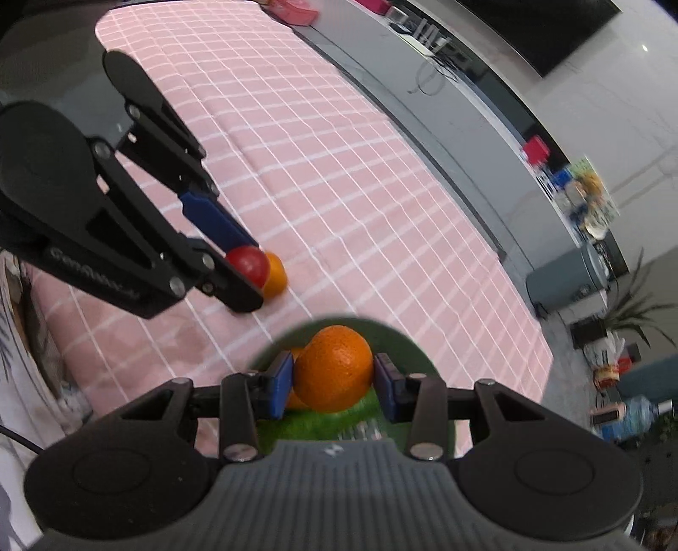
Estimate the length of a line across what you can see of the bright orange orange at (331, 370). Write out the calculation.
Actual size ≈ 4.2 cm
Edge pixels: (329, 413), (334, 325)
Apparent size = √((334 - 329)² + (413 - 325)²) = 88 px
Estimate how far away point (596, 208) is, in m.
1.172
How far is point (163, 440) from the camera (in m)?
0.054
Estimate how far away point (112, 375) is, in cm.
20.3
